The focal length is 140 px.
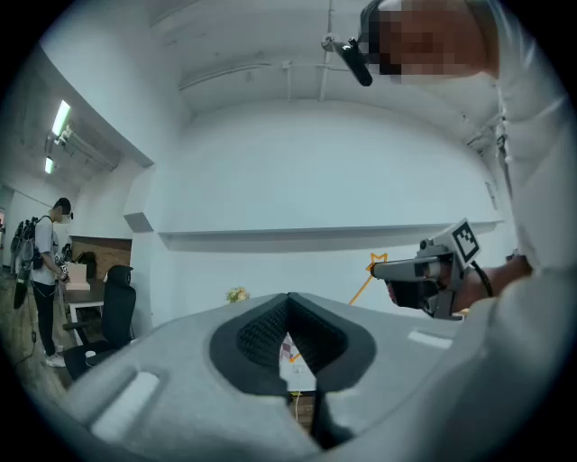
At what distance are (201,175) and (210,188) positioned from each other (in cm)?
20.1

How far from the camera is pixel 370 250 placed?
1014 mm

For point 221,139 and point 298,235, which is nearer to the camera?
point 298,235

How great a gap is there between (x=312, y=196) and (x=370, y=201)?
0.461 meters

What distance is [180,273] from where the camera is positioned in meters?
1.036

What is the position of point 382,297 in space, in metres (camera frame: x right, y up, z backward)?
(0.748, -0.541, -0.899)

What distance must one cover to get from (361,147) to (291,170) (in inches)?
28.27

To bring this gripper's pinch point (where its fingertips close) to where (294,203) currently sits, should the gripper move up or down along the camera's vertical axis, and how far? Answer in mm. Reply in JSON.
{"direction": "up", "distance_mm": 242}

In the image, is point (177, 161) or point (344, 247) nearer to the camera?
point (344, 247)

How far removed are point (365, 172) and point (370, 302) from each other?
3.457 ft

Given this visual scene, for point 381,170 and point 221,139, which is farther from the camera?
point 221,139

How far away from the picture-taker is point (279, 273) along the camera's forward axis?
101.0cm

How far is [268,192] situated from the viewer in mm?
988

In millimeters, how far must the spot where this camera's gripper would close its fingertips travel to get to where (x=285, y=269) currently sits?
940

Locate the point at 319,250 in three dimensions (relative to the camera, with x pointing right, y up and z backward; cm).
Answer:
(23.6, -15.9, -103.4)

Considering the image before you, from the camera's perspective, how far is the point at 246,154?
1086mm

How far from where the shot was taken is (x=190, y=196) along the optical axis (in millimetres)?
1020

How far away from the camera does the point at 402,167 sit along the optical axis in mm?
1015

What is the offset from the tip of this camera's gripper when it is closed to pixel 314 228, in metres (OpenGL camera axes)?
(0.165, 0.061, -0.818)

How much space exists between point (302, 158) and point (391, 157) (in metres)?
0.888

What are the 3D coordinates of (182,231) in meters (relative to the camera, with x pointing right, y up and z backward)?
(-0.874, -0.013, -0.951)

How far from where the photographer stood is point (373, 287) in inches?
36.34

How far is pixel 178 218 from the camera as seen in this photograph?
978 mm

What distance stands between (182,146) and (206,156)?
50.0 cm

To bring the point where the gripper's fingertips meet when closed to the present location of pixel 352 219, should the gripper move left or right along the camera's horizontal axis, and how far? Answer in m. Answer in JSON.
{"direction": "right", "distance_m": 0.446}
